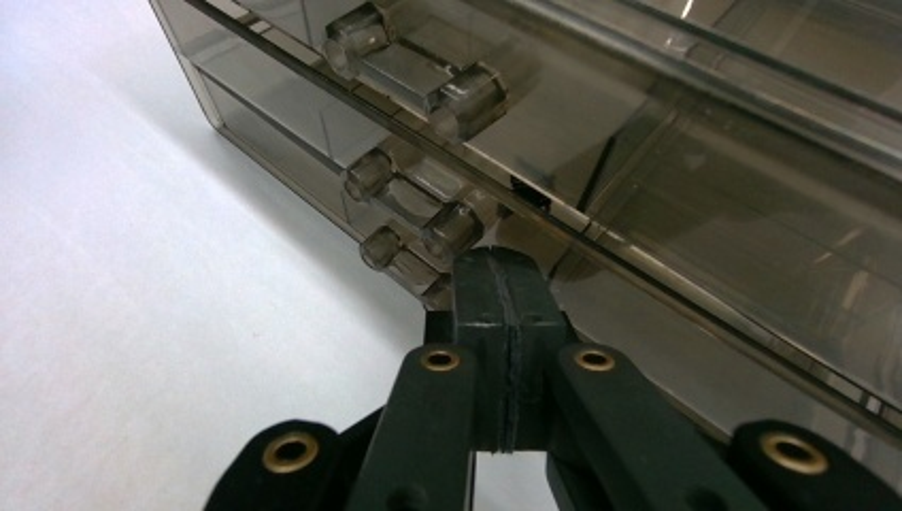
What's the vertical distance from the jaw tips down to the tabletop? 4.0 cm.
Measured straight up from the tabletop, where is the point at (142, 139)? 0.0 cm.
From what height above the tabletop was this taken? 13.8 cm.
